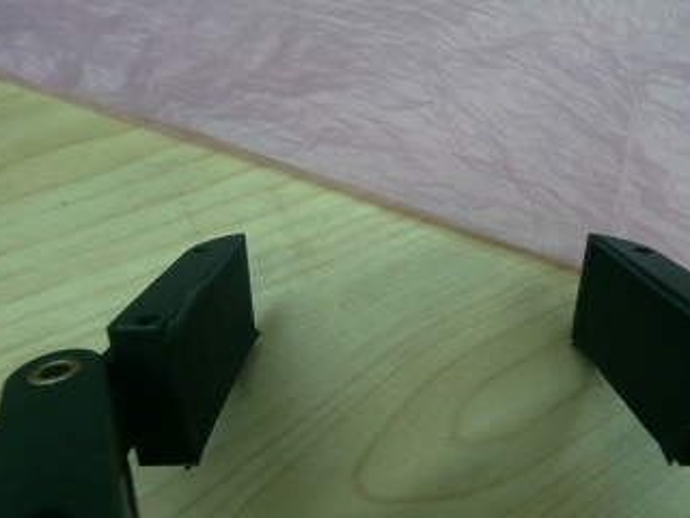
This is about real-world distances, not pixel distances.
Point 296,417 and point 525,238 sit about 0.068 m from each other.
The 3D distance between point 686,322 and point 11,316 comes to 0.135 m.
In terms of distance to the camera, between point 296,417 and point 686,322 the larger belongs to point 296,417.
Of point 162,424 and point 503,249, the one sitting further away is point 503,249.
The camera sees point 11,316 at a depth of 0.114 m.
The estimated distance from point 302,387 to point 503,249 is 0.057 m.
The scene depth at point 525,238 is 0.113 m.
